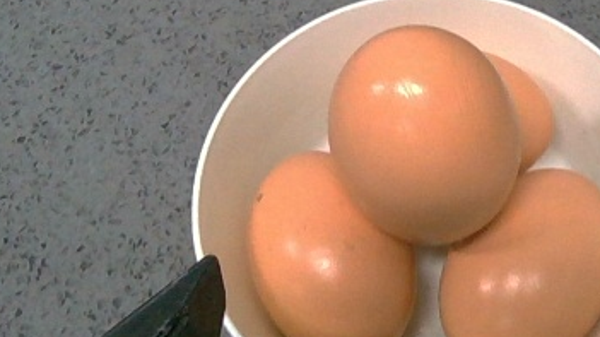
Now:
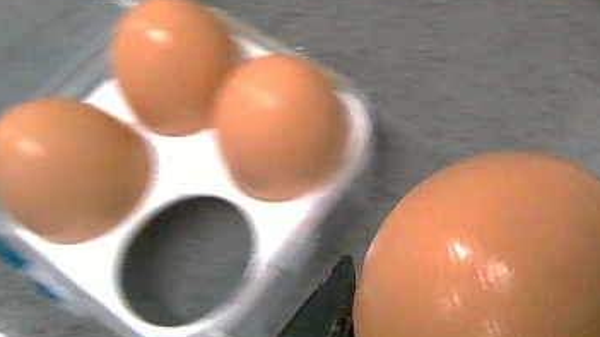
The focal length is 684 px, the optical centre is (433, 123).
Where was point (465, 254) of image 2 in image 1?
out of view
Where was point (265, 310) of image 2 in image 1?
out of view
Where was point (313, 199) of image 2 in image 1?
out of view
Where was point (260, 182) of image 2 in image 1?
out of view
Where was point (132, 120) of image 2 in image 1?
out of view
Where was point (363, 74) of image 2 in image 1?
out of view
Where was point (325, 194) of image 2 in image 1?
out of view
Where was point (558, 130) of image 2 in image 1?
out of view
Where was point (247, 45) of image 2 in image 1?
out of view
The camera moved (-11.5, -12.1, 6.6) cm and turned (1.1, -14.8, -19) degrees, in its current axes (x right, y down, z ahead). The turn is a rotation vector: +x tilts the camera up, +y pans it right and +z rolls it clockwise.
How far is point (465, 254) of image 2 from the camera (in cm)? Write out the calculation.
Same point in image 1: out of view, so can't triangulate
Estimated depth ≈ 7.8 cm
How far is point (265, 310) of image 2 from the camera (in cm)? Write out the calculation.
Same point in image 1: out of view, so can't triangulate
Estimated depth ≈ 19.3 cm
